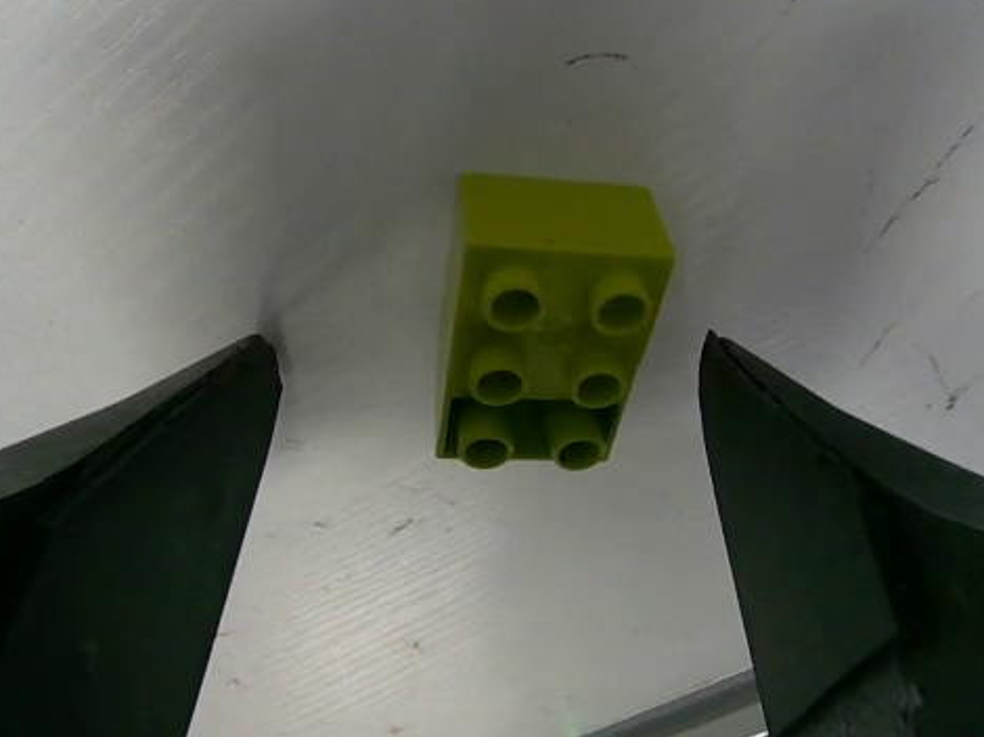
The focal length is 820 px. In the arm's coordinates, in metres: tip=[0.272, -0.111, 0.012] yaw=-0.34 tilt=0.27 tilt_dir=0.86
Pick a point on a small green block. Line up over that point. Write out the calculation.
Small green block: pixel (560, 264)
Going straight down, the gripper lands at: (487, 356)
Offset right in the image ≈ 0.010 m
Offset up in the image ≈ 0.031 m
Image right, in the arm's axes = (cos(yaw), sin(yaw)) = (cos(-0.34), sin(-0.34)) = (0.943, -0.333)
Image up, in the arm's axes = (-sin(yaw), cos(yaw)) = (0.333, 0.943)
Move = offset right × image right + offset up × image up = 0.010 × (0.943, -0.333) + 0.031 × (0.333, 0.943) = (0.020, 0.026) m
New position = tip + move = (0.272, -0.111) + (0.020, 0.026) = (0.292, -0.085) m
Length of the move = √(0.020² + 0.026²) = 0.033 m
Lined up before the move (within 0.02 m)? 0.033 ≥ 0.02, so no
